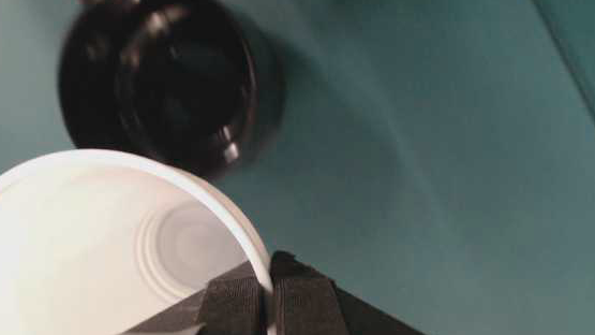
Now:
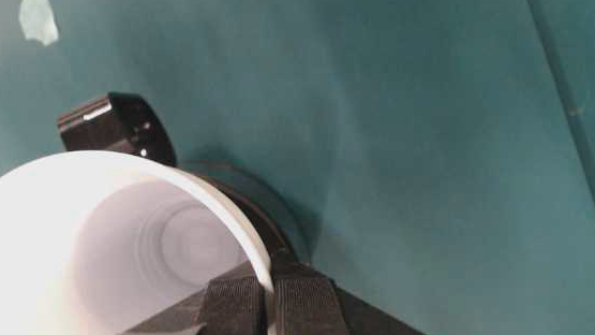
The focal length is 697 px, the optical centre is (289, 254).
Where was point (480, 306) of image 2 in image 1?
[440, 108]
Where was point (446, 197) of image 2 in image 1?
[395, 12]
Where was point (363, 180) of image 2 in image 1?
[322, 9]
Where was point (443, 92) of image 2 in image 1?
out of view
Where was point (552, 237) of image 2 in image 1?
[496, 35]
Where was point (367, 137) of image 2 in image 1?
out of view
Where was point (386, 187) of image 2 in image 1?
[342, 12]
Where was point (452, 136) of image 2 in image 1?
out of view
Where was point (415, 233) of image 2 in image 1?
[373, 50]
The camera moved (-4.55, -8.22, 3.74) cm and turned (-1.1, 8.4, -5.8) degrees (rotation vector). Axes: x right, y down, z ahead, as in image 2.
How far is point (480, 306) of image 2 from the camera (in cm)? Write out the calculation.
In image 1: (440, 108)
Lens distortion: small
With the camera's turn undone = (440, 108) rotated by (1.1, -8.4, 5.8) degrees = (350, 108)
Parallax in y = 108 − 306 = -198 px
Pixels from centre = 108 − 254 = -146 px
Depth = (focal length × move down − pixels from centre × move ahead) ÷ parallax = (697 × (-8.22) − (-146) × 3.74) ÷ (-198) = (-5729.34 − (-546.04)) ÷ (-198) = -5183.3 ÷ (-198) = 26.2 cm
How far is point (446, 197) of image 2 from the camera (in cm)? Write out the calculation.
In image 1: (395, 12)
Lens distortion: small
With the camera's turn undone = (395, 12) rotated by (1.1, -8.4, 5.8) degrees = (317, 7)
Parallax in y = 7 − 197 = -190 px
Pixels from centre = 7 − 254 = -247 px
Depth = (focal length × move down − pixels from centre × move ahead) ÷ parallax = (697 × (-8.22) − (-247) × 3.74) ÷ (-190) = (-5729.34 − (-923.78)) ÷ (-190) = -4805.56 ÷ (-190) = 25.3 cm
